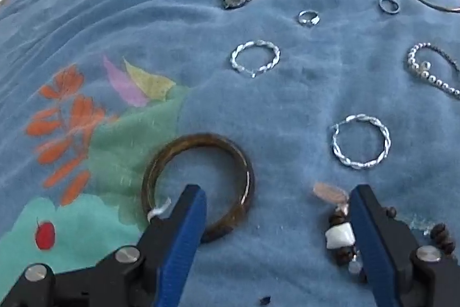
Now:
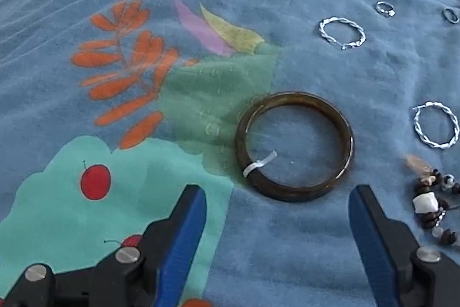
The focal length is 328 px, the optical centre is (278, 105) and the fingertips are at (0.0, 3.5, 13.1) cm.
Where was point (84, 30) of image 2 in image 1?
[35, 101]
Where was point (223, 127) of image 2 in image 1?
[134, 178]
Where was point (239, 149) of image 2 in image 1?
[144, 198]
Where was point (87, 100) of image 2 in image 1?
[37, 166]
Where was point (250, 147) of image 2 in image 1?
[158, 193]
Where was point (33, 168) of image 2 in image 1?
[4, 228]
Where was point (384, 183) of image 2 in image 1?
[289, 218]
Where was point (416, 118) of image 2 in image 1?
[335, 138]
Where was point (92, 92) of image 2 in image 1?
[40, 158]
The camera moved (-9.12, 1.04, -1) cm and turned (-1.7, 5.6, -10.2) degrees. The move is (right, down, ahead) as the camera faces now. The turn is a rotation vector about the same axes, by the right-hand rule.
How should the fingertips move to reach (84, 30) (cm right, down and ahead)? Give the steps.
Match in image 1: (35, 101)
Lens distortion: too large to triangulate
Estimated depth: about 24.7 cm
Right of the camera: about -17.1 cm
Down from the camera: about -6.7 cm
Offset = (right, down, depth) - fingertips = (-17.1, -6.7, 24.7) - (0.0, 3.5, 13.1) = (-17.1, -10.2, 11.6) cm
Between the fingers? no
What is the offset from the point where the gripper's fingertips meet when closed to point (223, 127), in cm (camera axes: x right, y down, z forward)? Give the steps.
Match in image 1: (134, 178)
Lens distortion: too large to triangulate
Estimated depth: about 20.9 cm
Right of the camera = (x - centre x) * depth / focal length = (223 - 278) * 20.9 / 328 = -3.5 cm
Down from the camera = (y - centre y) * depth / focal length = (127 - 105) * 20.9 / 328 = 1.4 cm
Offset = (right, down, depth) - fingertips = (-3.5, 1.4, 20.9) - (0.0, 3.5, 13.1) = (-3.5, -2.1, 7.8) cm
Between the fingers? no
